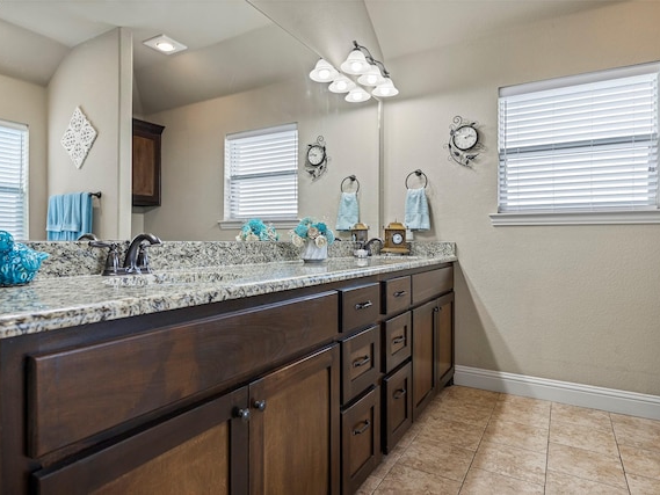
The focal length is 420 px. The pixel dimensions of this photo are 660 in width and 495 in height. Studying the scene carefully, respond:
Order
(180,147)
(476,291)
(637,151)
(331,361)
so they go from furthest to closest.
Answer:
1. (476,291)
2. (637,151)
3. (180,147)
4. (331,361)

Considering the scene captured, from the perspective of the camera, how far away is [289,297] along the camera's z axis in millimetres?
1198

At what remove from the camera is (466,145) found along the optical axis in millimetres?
2820

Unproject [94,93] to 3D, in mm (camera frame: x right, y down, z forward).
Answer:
(-756, -495, 1337)

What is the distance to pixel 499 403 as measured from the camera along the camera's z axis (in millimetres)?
2585

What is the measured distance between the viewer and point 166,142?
1614 millimetres

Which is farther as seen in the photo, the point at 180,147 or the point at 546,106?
the point at 546,106

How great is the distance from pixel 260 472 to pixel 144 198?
3.34 feet

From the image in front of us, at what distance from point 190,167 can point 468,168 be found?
187cm

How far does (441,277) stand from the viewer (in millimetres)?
2607

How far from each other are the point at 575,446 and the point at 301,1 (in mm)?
2767

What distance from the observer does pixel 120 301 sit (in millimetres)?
722

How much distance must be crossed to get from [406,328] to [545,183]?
1.40 meters

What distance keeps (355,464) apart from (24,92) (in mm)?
1599

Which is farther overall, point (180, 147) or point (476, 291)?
point (476, 291)

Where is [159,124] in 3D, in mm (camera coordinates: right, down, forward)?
(-646, -466, 1584)

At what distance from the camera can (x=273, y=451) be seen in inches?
43.6

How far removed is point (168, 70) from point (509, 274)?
2279mm

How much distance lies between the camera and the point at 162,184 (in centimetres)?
160

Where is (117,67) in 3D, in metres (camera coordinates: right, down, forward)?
(-0.72, -0.61, 1.41)

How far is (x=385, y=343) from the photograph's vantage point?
180 cm

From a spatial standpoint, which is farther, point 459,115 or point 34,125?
point 459,115

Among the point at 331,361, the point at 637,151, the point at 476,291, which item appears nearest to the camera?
the point at 331,361
